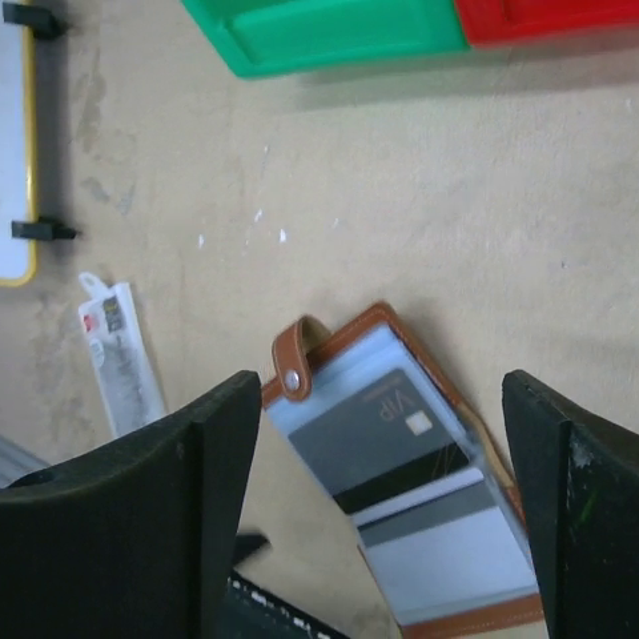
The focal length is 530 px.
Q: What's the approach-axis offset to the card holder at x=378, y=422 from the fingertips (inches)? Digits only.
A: 1.4
